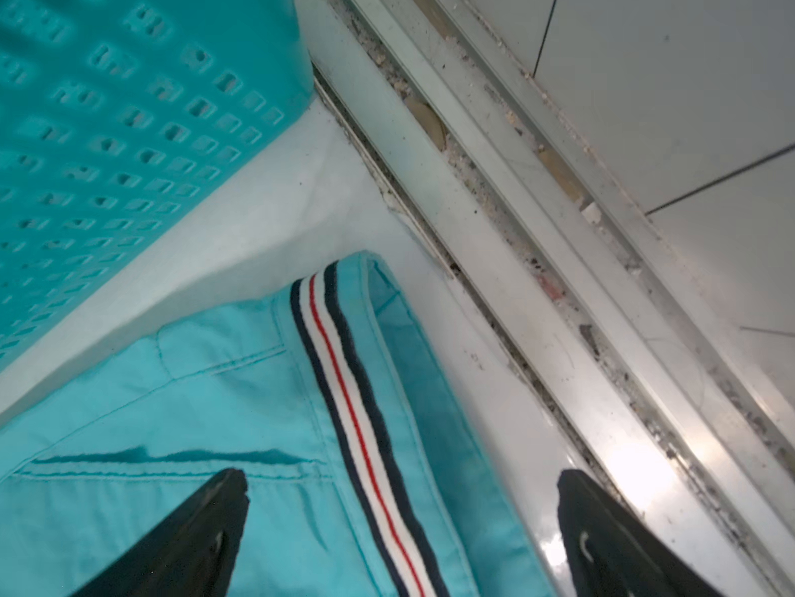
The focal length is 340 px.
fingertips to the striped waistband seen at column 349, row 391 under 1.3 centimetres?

no

